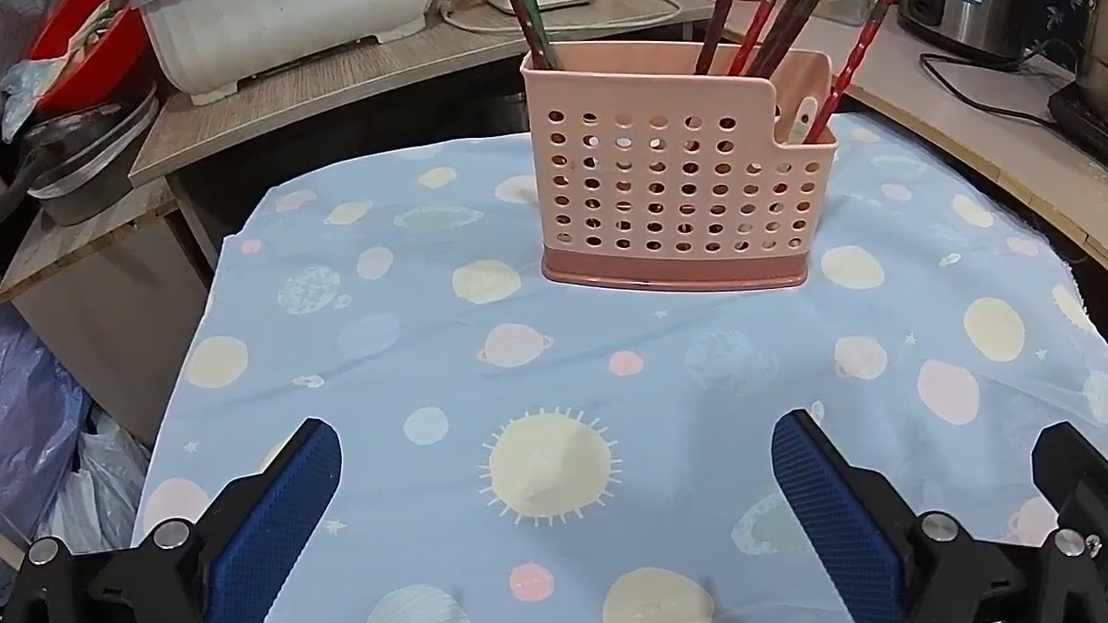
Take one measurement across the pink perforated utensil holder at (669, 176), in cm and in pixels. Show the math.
Actual size: about 16.1 cm
Opposite edges: (679, 43), (679, 290)
Size in pixels = 290 - 43 = 247 px
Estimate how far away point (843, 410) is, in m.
0.261
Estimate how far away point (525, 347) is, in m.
0.321
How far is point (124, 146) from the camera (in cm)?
55.5
